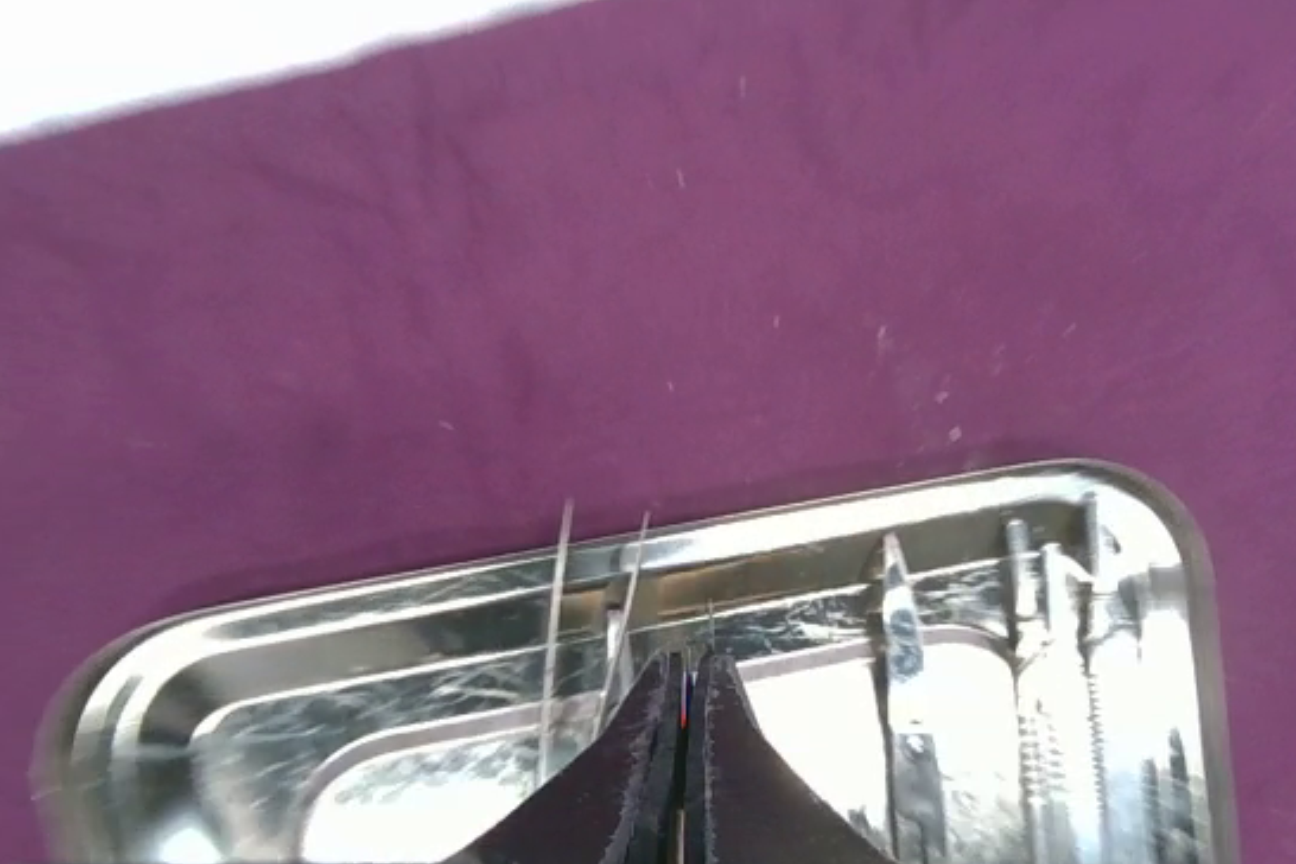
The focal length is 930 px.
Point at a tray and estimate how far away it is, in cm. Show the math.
Location: (979, 653)
Edge pixels: (100, 653), (1218, 676)
Size in pixels = sqrt((1218 - 100)^2 + (676 - 653)^2) = 1118 px
Actual size ≈ 25.0 cm
Distance = focal length * actual size / size in pixels = 930 * 25.0 / 1118 = 20.8 cm
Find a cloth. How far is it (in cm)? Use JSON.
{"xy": [862, 214], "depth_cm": 20.5}
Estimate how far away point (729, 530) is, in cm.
20.5
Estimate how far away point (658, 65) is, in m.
0.196
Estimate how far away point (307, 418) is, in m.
0.193
